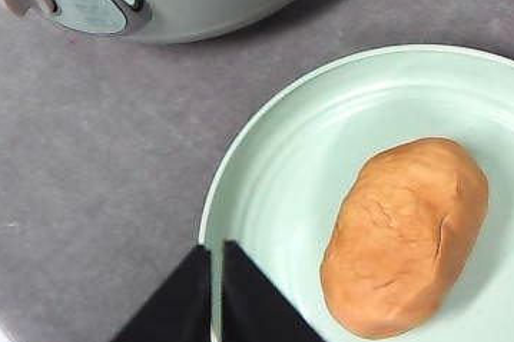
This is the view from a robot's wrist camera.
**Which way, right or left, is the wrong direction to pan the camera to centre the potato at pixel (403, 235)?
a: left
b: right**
a

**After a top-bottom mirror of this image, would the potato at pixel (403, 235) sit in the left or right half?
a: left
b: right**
b

